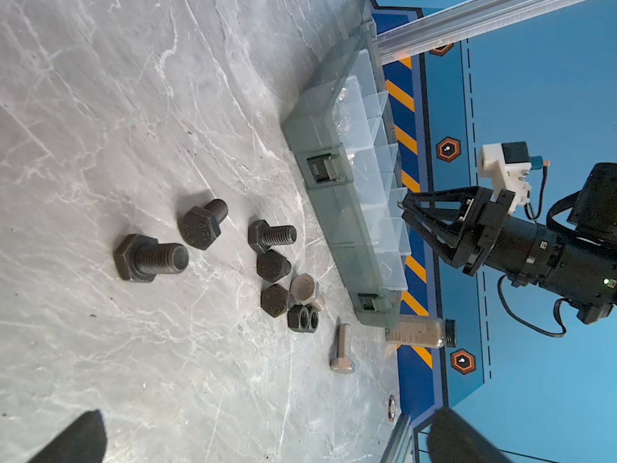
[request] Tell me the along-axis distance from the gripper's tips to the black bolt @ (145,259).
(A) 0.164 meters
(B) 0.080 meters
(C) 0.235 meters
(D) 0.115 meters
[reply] B
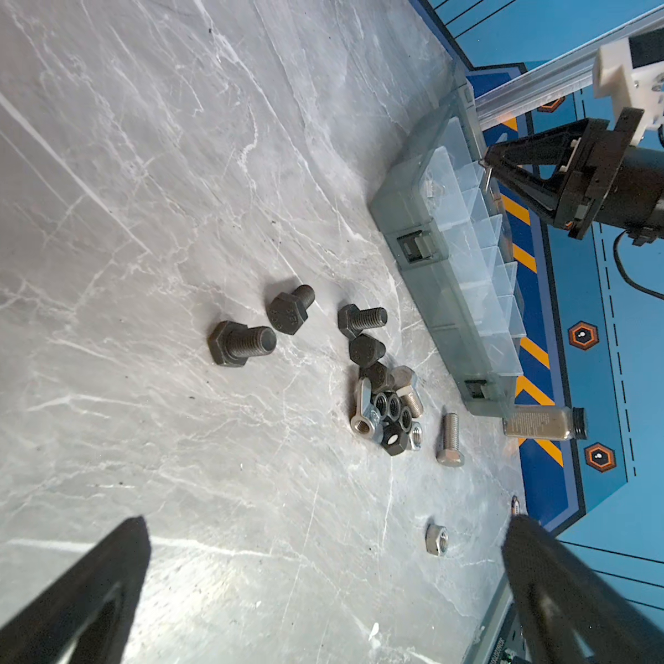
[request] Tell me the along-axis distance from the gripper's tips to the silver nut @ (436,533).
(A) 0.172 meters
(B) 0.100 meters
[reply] A
